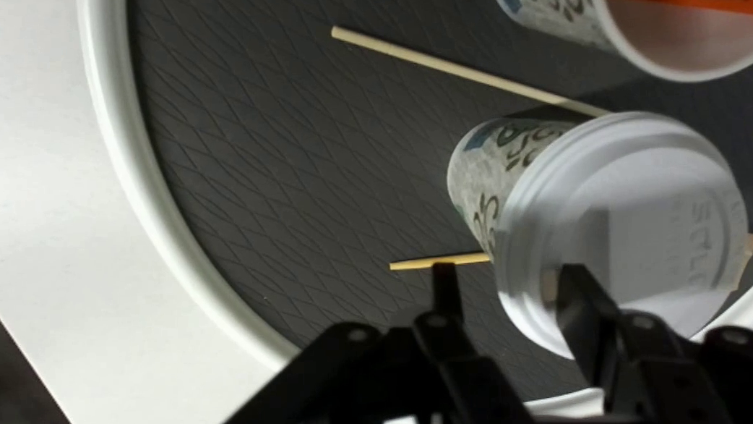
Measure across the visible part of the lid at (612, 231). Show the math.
Actual span ≈ 8.2 cm
Edges: (495, 252), (744, 208)
Span in the image = √((744 - 495)² + (252 - 208)²) = 253 px
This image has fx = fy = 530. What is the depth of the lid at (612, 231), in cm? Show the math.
Depth = focal length · actual span / span in the image = 530 · 8.2 / 253 = 17.2 cm
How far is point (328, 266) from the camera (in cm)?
28.8
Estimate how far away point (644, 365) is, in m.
0.103
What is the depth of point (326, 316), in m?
0.299
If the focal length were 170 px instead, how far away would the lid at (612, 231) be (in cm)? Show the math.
Depth = focal length · actual span / span in the image = 170 · 8.2 / 253 = 5.5 cm
